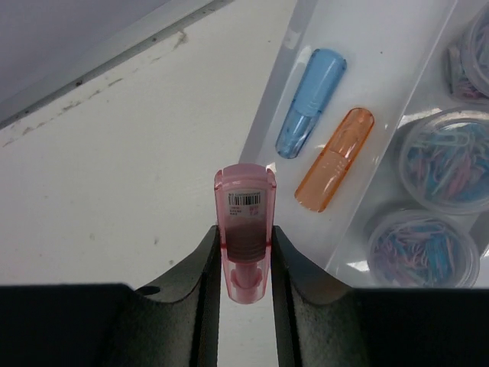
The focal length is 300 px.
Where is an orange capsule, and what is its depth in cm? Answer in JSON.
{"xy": [335, 170], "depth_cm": 22.7}
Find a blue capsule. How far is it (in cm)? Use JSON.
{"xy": [309, 104], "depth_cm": 22.5}
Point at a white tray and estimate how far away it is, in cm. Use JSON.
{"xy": [263, 129], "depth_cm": 24.7}
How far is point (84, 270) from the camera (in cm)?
35.7
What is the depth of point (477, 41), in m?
0.154
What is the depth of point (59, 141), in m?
0.337
